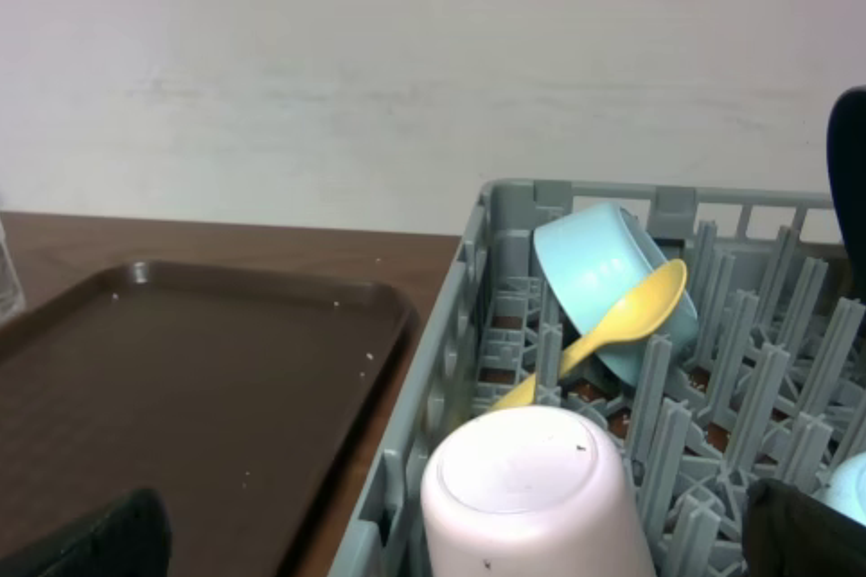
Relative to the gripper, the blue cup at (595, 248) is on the right.
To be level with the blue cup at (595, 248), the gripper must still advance 24 cm.
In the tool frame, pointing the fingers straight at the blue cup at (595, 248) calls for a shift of 8 cm right and 3 cm down.
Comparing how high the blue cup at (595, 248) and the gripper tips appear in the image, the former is higher.
